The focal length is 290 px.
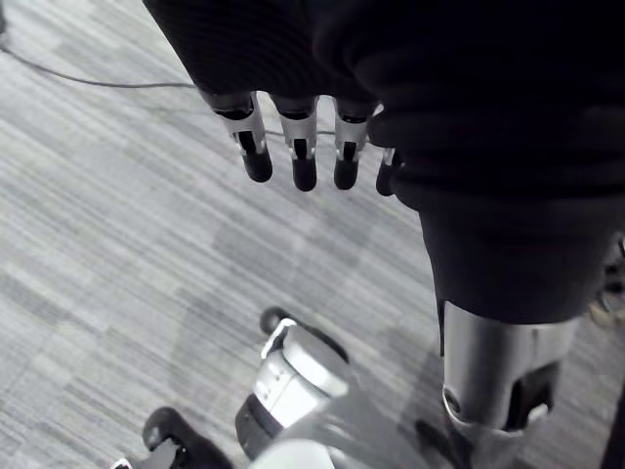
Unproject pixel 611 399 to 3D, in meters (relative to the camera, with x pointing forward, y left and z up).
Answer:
(0.682, -0.673, -0.362)

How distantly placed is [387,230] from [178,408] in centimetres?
54.2

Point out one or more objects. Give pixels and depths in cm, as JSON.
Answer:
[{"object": "grey floor", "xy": [106, 225], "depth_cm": 57.5}]

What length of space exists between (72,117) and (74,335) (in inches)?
17.06

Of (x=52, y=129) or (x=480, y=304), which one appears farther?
(x=52, y=129)

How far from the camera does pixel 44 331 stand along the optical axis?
1.717 feet

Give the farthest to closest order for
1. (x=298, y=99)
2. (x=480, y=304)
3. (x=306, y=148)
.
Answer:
(x=306, y=148) > (x=298, y=99) > (x=480, y=304)

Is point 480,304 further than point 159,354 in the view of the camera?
No

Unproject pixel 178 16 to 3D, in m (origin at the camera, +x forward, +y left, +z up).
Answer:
(0.073, 0.036, 0.056)

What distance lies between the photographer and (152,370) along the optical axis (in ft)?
1.78

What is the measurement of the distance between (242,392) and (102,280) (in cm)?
33.7

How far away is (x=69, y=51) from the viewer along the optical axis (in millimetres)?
626

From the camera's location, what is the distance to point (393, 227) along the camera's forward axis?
0.68m

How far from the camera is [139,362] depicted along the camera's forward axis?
54.0 centimetres

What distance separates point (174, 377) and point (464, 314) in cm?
60.0

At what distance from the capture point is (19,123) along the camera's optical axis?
0.58m

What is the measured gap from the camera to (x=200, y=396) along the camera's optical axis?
0.55 metres

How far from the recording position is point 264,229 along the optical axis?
24.64 inches
